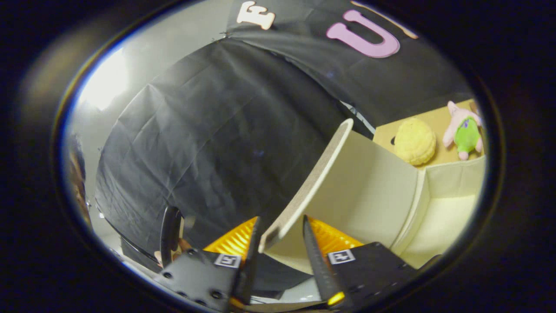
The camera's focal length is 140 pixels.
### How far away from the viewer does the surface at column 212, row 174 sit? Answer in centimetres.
Its depth is about 54.0 centimetres.

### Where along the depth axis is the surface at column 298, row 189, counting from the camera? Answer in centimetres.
Depth: 59.5 centimetres.

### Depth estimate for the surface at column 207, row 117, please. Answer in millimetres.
About 558 millimetres from the camera.

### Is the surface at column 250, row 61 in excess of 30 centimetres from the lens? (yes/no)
Yes.

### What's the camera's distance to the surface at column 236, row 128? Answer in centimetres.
Approximately 57.8 centimetres.

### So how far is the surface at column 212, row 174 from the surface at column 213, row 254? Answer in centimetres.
Around 53.4 centimetres.

